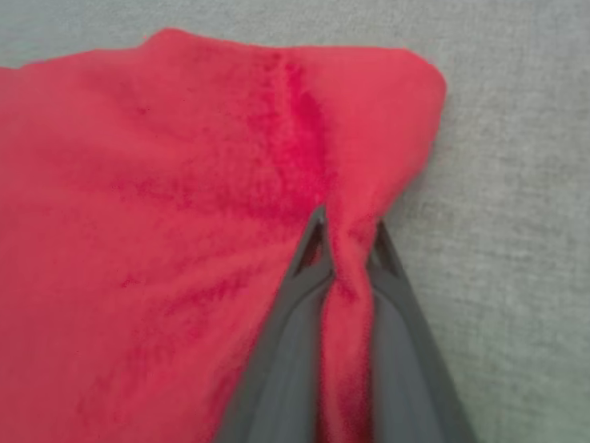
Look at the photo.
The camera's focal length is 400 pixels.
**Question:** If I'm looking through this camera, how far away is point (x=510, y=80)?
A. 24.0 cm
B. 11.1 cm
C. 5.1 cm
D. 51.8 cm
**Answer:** B

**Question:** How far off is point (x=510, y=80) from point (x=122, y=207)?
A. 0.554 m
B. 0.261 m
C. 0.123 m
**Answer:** C

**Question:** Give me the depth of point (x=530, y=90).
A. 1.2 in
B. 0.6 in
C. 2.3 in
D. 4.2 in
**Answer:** D

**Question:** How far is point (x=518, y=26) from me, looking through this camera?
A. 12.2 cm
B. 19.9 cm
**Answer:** A

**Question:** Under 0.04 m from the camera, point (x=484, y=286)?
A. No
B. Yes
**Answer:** A

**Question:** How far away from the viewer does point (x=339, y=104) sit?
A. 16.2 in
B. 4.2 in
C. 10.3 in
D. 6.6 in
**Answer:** B

